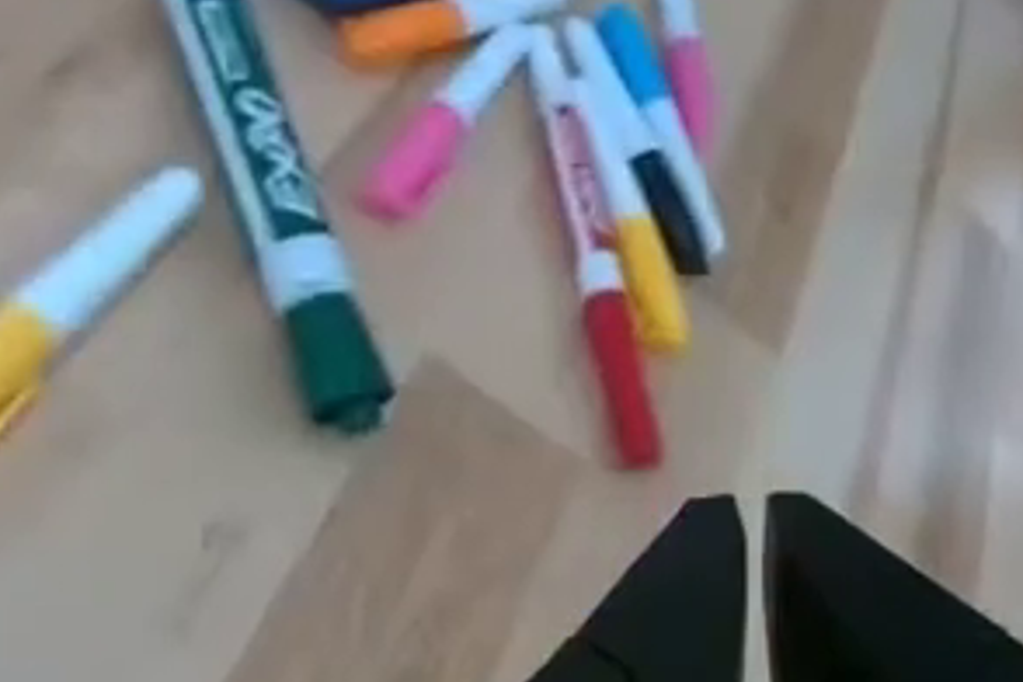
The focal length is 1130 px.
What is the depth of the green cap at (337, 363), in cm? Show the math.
Physical span: about 2.9 cm
Endpoints: (311, 297), (364, 430)
Apparent span = sqrt((364 - 311)^2 + (430 - 297)^2) = 143 px
Depth = focal length * physical span / apparent span = 1130 * 2.9 / 143 = 22.9 cm
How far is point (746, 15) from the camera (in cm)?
41.4
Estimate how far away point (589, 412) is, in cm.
28.2
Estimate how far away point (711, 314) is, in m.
0.326
